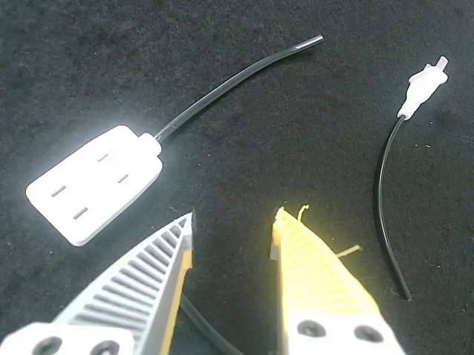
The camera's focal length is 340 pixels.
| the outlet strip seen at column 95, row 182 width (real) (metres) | 0.03 |
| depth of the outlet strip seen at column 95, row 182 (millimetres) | 130 |
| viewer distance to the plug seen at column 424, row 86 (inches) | 9 |
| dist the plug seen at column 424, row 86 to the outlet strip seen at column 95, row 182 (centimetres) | 23 |
